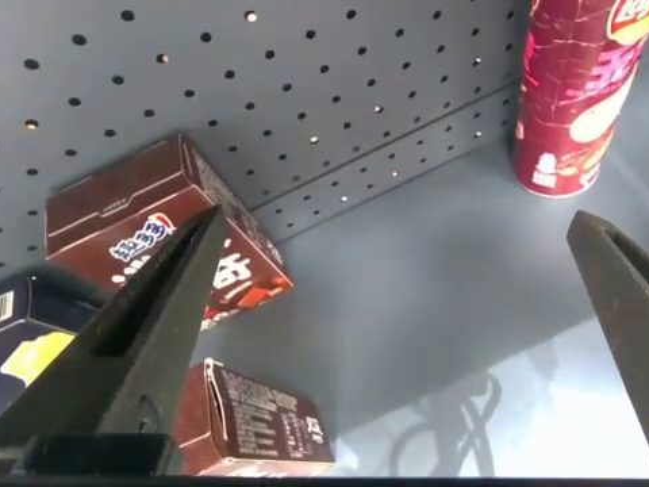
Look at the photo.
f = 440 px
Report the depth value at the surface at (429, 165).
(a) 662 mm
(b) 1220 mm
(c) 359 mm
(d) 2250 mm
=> c
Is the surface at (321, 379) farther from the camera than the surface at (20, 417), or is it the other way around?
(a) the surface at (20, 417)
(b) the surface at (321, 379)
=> b
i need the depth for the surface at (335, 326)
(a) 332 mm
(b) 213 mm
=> a
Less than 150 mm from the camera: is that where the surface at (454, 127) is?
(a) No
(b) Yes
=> a
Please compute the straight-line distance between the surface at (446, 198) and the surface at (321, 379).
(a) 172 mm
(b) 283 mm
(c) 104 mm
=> a
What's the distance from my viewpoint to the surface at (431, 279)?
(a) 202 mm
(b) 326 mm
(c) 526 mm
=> b
